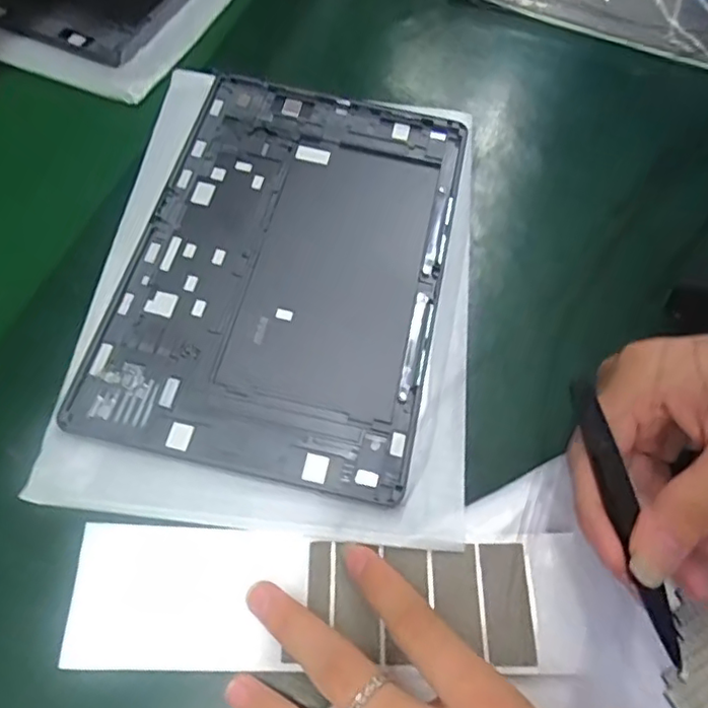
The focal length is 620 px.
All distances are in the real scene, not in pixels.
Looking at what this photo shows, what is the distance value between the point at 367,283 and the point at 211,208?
0.334 ft

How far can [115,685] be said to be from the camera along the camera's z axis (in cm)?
24.1

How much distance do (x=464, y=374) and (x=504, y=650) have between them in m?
0.131

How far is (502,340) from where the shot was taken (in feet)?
1.102

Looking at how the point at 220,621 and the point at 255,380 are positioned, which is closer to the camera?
the point at 220,621

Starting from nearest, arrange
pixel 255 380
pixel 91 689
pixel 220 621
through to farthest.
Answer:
pixel 91 689 < pixel 220 621 < pixel 255 380

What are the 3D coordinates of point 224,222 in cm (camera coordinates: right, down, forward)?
(-7.4, -7.5, 35.5)

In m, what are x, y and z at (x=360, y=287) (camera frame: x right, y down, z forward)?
(0.004, -0.037, 0.345)

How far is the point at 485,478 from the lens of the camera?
0.297m

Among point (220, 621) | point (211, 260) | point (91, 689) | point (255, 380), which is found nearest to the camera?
point (91, 689)

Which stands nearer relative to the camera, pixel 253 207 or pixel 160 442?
pixel 160 442

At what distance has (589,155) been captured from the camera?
404 mm

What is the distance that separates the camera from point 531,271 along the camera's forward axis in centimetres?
35.4

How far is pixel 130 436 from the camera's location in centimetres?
29.1

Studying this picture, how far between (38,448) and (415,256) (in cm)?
21.7

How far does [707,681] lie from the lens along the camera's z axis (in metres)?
0.263

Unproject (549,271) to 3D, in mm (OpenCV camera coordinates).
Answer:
(112, -47, 354)

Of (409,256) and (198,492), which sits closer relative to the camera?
(198,492)

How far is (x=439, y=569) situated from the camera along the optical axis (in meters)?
0.274

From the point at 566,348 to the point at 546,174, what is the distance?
0.409 feet

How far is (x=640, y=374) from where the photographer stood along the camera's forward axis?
253 mm

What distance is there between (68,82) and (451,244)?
0.896 feet

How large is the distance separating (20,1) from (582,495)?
19.07 inches
